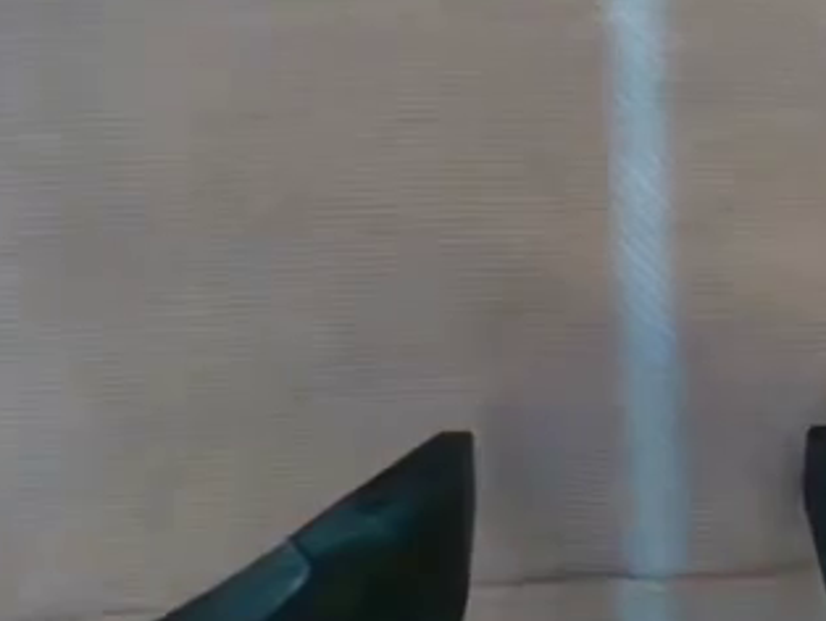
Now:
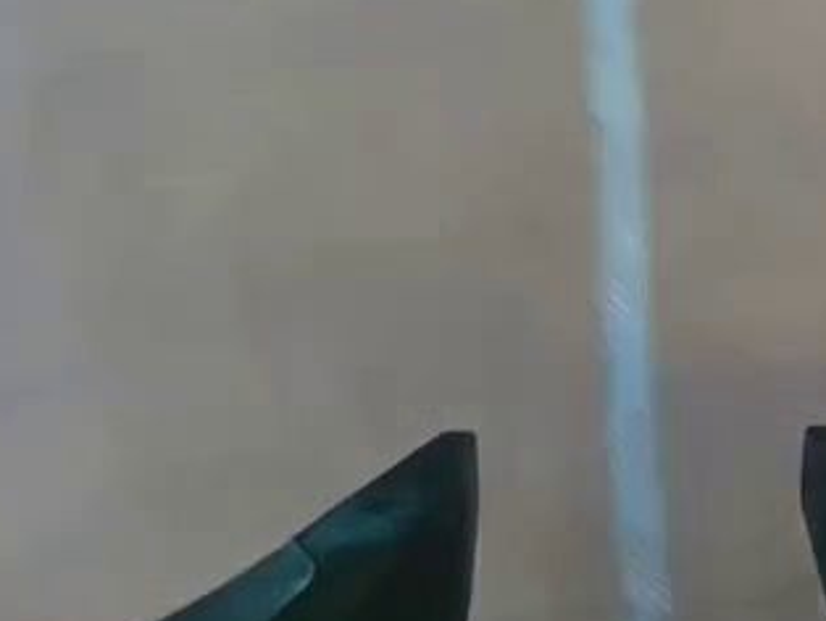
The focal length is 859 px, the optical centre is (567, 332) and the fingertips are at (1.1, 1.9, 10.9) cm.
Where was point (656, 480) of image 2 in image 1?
[672, 437]
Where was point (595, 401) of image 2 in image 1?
[609, 357]
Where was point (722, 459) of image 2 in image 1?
[742, 415]
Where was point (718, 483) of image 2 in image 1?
[737, 439]
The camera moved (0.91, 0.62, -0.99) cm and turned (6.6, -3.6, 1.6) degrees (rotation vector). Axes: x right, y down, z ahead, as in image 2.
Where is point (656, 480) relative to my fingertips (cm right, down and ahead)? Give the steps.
Same point in image 1: (672, 437)
Lens distortion: small
Corrected for the turn = (672, 437) rotated by (-6.6, 3.6, -1.6) degrees = (735, 537)
Parallax in x = 735 - 656 = 79 px
Pixels from centre = 735 - 567 = 168 px
Depth = (focal length * move right - pixels from centre * move ahead) / parallax = (859 * 0.91 - 168 * (-0.99)) / 79 = (781.69 - (-166.32)) / 79 = 948.01 / 79 = 12.0 cm
Right of the camera = (x - centre x) * depth / focal length = (656 - 567) * 12.0 / 859 = 1.2 cm
Down from the camera = (y - centre y) * depth / focal length = (480 - 332) * 12.0 / 859 = 2.1 cm
From the fingertips = (right, down, depth) - fingertips = (1.2, 2.1, 12.0) - (1.1, 1.9, 10.9) = (0.1, 0.2, 1.1) cm
Would the fingertips close on that exact spot? maybe
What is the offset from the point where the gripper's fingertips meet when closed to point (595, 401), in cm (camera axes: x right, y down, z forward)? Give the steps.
Same point in image 1: (609, 357)
Lens distortion: small
Corrected for the turn = (609, 357) rotated by (-6.6, 3.6, -1.6) degrees = (666, 455)
Parallax in x = 666 - 595 = 71 px
Pixels from centre = 666 - 567 = 99 px
Depth = (focal length * move right - pixels from centre * move ahead) / parallax = (859 * 0.91 - 99 * (-0.99)) / 71 = (781.69 - (-98.01)) / 71 = 879.7 / 71 = 12.4 cm
Right of the camera = (x - centre x) * depth / focal length = (595 - 567) * 12.4 / 859 = 0.4 cm
Down from the camera = (y - centre y) * depth / focal length = (401 - 332) * 12.4 / 859 = 1.0 cm
From the fingertips = (right, down, depth) - fingertips = (0.4, 1.0, 12.4) - (1.1, 1.9, 10.9) = (-0.7, -0.9, 1.5) cm
Would the fingertips close on that exact spot? no
